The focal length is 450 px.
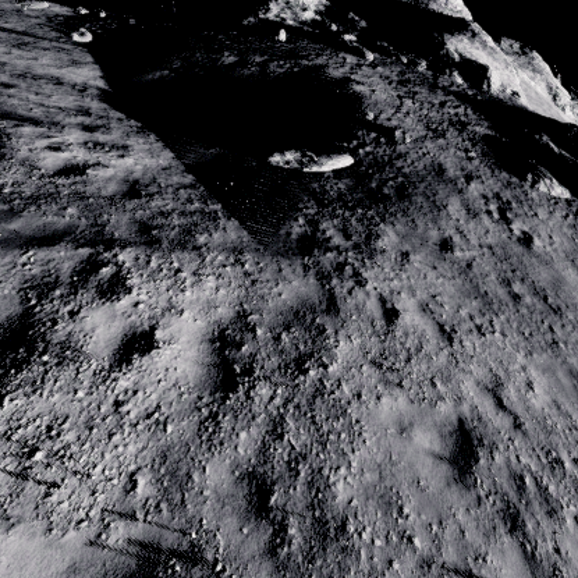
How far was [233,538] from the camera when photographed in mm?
3992

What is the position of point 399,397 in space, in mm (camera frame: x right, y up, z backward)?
(1448, -1381, -5898)

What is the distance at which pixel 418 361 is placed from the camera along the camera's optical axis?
6.68 m

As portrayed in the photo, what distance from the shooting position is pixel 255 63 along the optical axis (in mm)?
18587

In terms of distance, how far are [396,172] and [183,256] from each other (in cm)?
931

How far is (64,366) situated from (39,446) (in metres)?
0.80

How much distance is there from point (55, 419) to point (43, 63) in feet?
40.9

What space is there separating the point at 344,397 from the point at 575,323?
284 inches

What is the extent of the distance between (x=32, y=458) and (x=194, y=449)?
1332 millimetres

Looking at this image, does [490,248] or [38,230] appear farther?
[490,248]

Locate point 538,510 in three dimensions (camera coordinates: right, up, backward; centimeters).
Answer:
(292, -255, -534)

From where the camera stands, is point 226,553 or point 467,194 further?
point 467,194

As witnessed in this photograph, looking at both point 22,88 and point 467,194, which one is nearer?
point 22,88

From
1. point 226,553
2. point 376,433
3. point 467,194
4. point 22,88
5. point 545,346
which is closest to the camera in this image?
point 226,553

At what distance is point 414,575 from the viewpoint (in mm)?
4238

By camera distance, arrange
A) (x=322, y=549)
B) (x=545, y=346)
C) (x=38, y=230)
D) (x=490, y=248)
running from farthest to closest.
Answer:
(x=490, y=248) > (x=545, y=346) > (x=38, y=230) > (x=322, y=549)

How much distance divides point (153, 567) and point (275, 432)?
1.63 m

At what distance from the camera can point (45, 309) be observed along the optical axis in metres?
4.85

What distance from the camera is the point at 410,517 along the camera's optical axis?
15.3 ft

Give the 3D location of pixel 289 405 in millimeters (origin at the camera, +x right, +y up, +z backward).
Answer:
(16, -1294, -5196)

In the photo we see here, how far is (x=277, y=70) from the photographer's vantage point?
738 inches

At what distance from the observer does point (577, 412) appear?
7289 mm

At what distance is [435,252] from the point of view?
10143 mm
